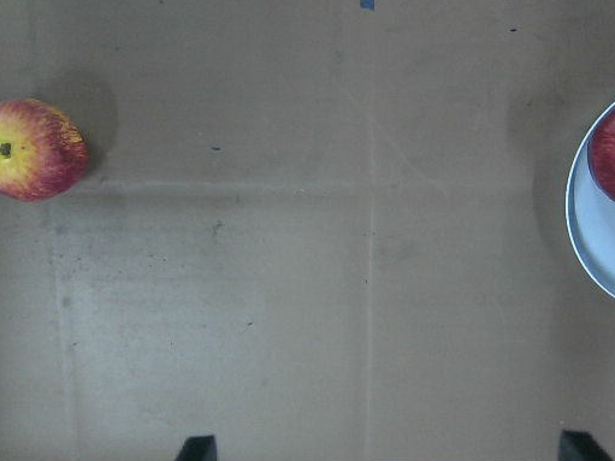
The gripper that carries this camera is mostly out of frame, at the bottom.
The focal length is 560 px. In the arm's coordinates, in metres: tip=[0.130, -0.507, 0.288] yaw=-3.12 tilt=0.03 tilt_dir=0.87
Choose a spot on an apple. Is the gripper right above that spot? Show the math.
Apple: at (25, 148)
Spot straight below the gripper: (365, 278)
Offset right in the picture ≈ -0.224 m
Offset up in the picture ≈ 0.103 m
Picture right, in the arm's axes = (cos(yaw), sin(yaw)) = (cos(-3.12), sin(-3.12)) = (-1.000, -0.022)
Picture up, in the arm's axes = (-sin(yaw), cos(yaw)) = (0.022, -1.000)
Move = offset right · picture right + offset up · picture up = -0.224 · (-1.000, -0.022) + 0.103 · (0.022, -1.000) = (0.226, -0.098) m
Target = tip + move = (0.130, -0.507) + (0.226, -0.098) = (0.356, -0.605) m
Length of the move = √(0.226² + (-0.098)²) = 0.246 m
Lined up (within 0.02 m)? 0.246 ≥ 0.02, so no
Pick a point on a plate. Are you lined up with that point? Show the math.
Plate: at (598, 222)
Spot straight below the gripper: (365, 278)
Offset right in the picture ≈ 0.179 m
Offset up in the picture ≈ 0.042 m
Picture right, in the arm's axes = (cos(yaw), sin(yaw)) = (cos(-3.12), sin(-3.12)) = (-1.000, -0.022)
Picture up, in the arm's axes = (-sin(yaw), cos(yaw)) = (0.022, -1.000)
Move = offset right · picture right + offset up · picture up = 0.179 · (-1.000, -0.022) + 0.042 · (0.022, -1.000) = (-0.178, -0.046) m
Target = tip + move = (0.130, -0.507) + (-0.178, -0.046) = (-0.048, -0.553) m
Length of the move = √((-0.178)² + (-0.046)²) = 0.184 m
Lined up (within 0.02 m)? 0.184 ≥ 0.02, so no
